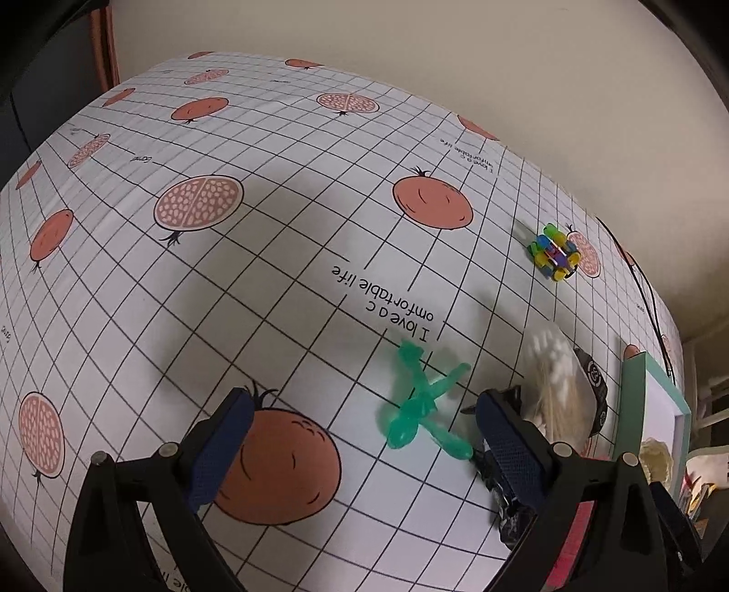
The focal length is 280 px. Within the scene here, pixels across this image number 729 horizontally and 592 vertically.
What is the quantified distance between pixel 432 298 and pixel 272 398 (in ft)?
0.36

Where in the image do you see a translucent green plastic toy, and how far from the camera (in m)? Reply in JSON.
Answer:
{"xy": [422, 405], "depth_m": 0.131}

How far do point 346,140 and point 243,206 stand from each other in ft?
0.40

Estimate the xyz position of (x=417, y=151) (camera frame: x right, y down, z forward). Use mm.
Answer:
(53, -157, 236)

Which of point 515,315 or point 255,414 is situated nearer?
point 255,414

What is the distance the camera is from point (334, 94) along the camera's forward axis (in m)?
0.27

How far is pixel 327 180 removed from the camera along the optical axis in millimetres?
194

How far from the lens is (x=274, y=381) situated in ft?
0.43

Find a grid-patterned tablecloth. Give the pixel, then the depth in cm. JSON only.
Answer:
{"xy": [283, 255], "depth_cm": 16.1}

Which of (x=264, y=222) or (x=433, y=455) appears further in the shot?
(x=264, y=222)

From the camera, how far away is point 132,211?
15.2cm

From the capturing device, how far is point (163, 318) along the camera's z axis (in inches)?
5.13

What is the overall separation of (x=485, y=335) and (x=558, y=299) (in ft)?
0.32

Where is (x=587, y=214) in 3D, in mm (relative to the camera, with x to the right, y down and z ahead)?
(316, -139, 282)

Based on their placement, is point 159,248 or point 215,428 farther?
point 159,248

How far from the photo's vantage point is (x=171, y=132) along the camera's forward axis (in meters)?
0.20

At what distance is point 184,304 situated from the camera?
5.37 inches

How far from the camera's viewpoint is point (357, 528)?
10.9 cm

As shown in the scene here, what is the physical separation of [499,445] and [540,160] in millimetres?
419
